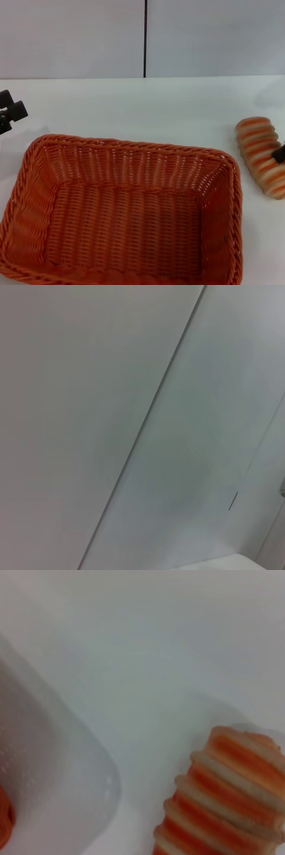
Find the depth of the point at (165,655).
a) 0.230 m b) 0.434 m
a

From this vantage point, how far off is the point at (168,600)?
a) 0.239 m b) 0.542 m c) 0.159 m d) 0.360 m
a

What is the distance between the camera and the point at (234,622)?
a) 0.226 m b) 0.447 m c) 0.114 m
a

Tell me the distance from the camera to the point at (110,775).
a) 0.136 m b) 0.219 m c) 0.085 m d) 0.053 m
b

Tell me the distance from the viewpoint to the point at (15,720).
a) 0.489 m b) 0.243 m
b

Please verify whether the lens is less than 0.4 m from the point at (42,615).
a) No b) Yes
b

Depth of the point at (24,748) from the viewer?
a) 0.236 m b) 0.111 m
a

